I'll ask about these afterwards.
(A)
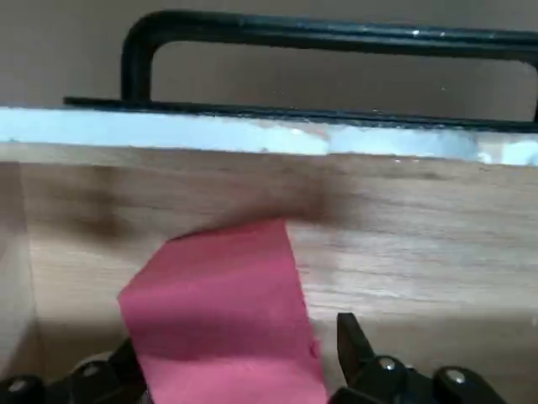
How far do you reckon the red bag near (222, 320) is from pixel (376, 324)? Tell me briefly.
Taking depth into account, the red bag near (222, 320) and pixel (376, 324) are 10.0 cm apart.
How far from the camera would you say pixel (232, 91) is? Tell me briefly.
Seen from the camera, pixel (232, 91) lies at a depth of 24.8 cm.
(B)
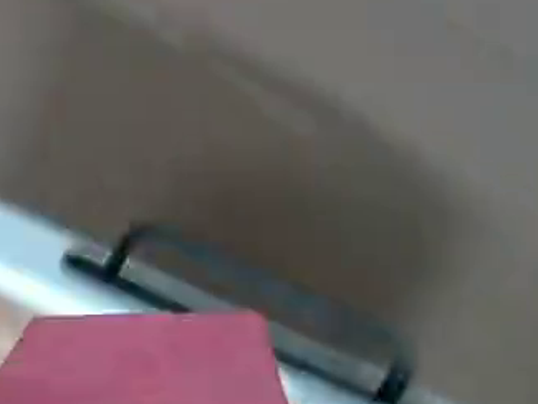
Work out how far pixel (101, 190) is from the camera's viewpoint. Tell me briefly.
Pixel (101, 190) has a depth from the camera of 43.6 cm.
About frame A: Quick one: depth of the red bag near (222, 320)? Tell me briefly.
The red bag near (222, 320) is at a depth of 11.1 cm.
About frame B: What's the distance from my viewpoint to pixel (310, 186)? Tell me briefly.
The distance between the lens and pixel (310, 186) is 45.4 cm.
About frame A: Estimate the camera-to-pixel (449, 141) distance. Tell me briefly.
Seen from the camera, pixel (449, 141) lies at a depth of 8.8 cm.
